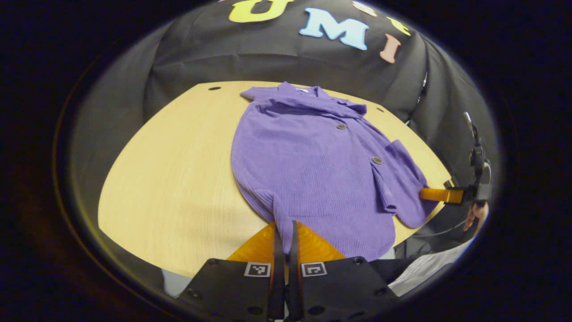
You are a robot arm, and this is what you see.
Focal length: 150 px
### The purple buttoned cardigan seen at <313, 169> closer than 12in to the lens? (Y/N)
Y.

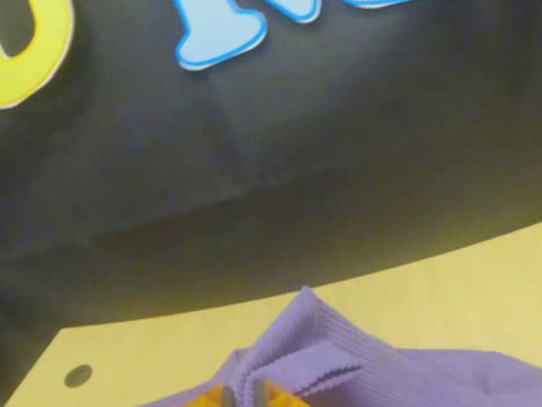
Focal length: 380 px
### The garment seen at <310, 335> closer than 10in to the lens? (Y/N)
Y.

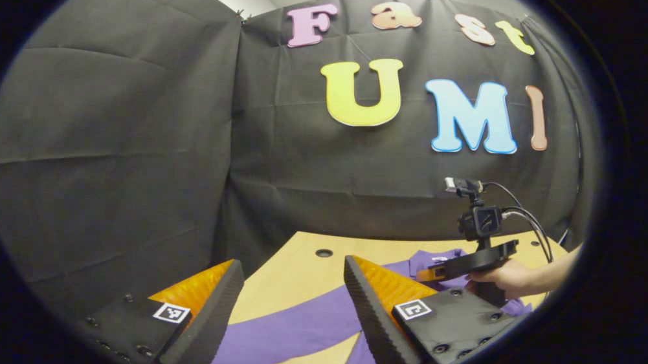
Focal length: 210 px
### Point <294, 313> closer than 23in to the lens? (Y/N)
Y.

